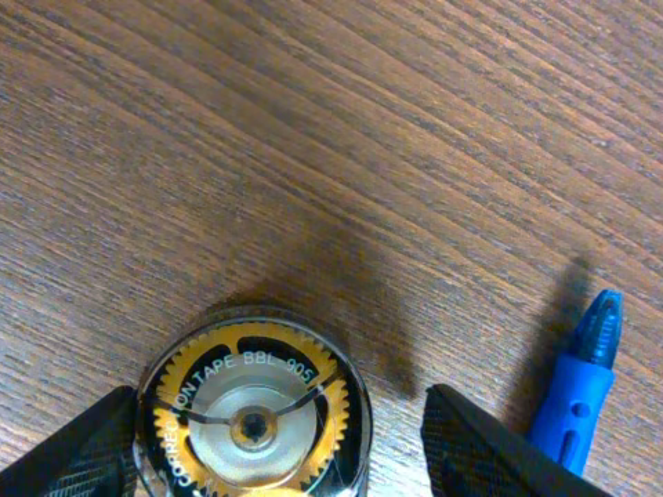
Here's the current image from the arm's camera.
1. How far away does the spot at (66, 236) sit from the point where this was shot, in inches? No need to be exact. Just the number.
4
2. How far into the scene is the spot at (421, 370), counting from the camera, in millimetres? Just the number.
108
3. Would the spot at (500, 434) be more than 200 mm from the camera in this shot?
no
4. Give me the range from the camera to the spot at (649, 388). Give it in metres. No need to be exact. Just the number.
0.12
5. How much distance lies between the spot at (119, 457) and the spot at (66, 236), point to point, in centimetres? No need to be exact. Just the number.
5
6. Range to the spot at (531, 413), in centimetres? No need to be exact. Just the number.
11
